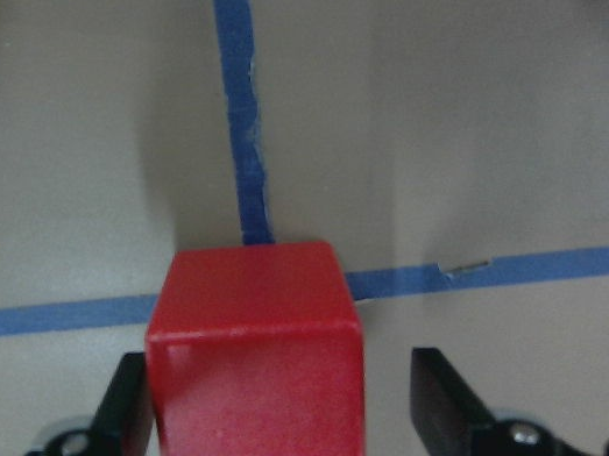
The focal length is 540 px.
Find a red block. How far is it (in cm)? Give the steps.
Location: (255, 340)
Opposite edges: (146, 353), (361, 348)
Size in the image = √((361 − 146)² + (353 − 348)²) = 215 px
Actual size ≈ 4.8 cm
Depth = focal length × actual size ÷ size in the image = 540 × 4.8 ÷ 215 = 12.1 cm
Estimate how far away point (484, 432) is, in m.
0.110
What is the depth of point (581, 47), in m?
0.149
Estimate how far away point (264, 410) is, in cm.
12.4
